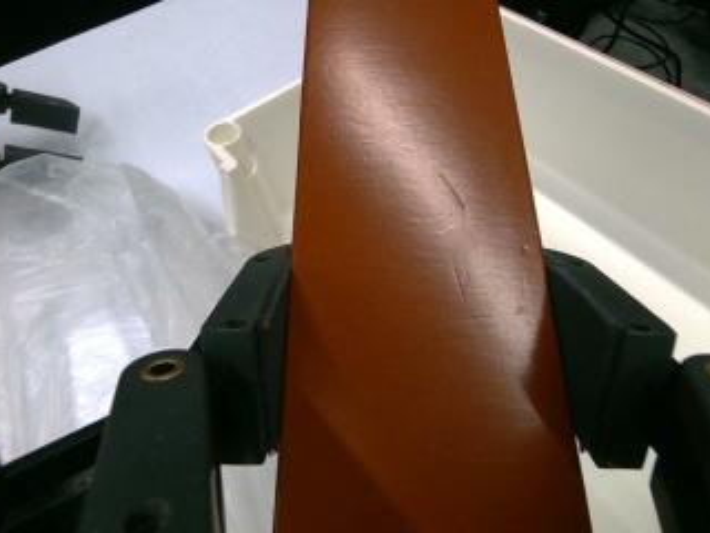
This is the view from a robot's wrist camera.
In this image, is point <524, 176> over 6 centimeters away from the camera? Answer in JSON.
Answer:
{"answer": true}
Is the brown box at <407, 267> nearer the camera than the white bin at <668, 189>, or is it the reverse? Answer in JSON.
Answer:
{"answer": "brown box"}
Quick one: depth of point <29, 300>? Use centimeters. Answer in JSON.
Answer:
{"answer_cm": 28.7}
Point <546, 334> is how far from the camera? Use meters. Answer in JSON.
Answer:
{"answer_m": 0.086}
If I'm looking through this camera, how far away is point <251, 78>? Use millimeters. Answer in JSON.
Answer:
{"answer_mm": 396}
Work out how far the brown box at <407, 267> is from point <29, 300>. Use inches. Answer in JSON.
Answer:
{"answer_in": 11.0}
